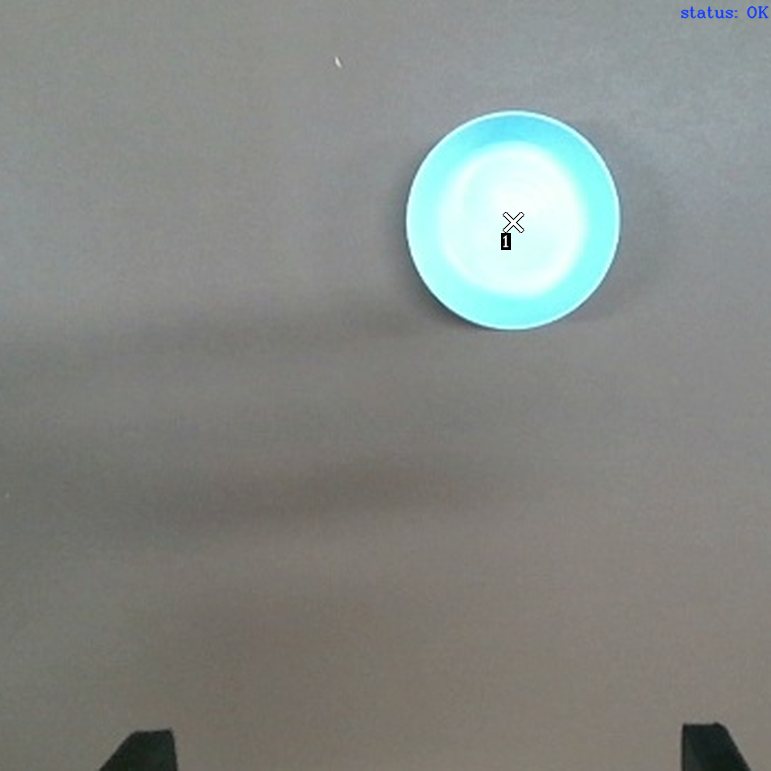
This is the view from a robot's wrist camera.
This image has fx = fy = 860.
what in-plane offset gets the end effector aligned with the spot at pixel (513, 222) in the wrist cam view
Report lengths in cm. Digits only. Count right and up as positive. [3.0, 14.3]
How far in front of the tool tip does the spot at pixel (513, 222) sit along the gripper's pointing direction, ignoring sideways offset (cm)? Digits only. 36.9
